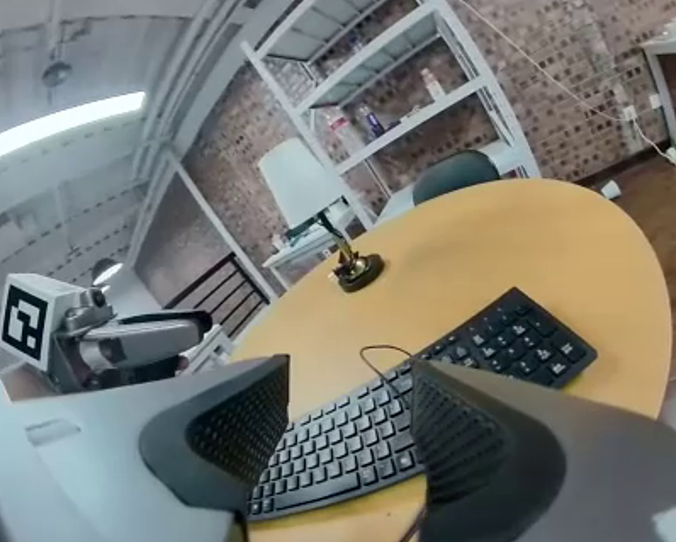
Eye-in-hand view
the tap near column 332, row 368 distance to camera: can't see any tap
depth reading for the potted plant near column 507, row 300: can't see any potted plant
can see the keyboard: yes
